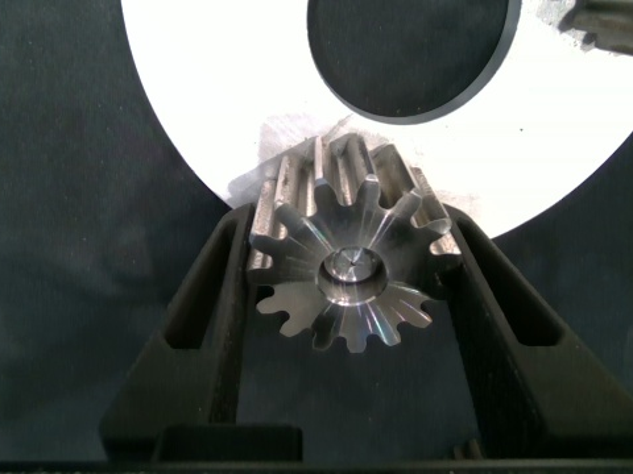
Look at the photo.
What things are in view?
A metal gear, black gripper fingers, a white ring, a dark surface and part of another metallic object.

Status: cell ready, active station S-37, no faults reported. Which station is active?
Station S-37

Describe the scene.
A black two-fingered gripper holds a shiny toothed gear with a round recess in its centre. Behind it, a white ring with a large round hole lies on a dark surface. Part of another metallic object shows at the top right corner.

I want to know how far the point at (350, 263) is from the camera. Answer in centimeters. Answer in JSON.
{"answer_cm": 11}

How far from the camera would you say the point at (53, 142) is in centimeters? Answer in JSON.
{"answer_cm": 12}

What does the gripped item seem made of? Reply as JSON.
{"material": "metal"}

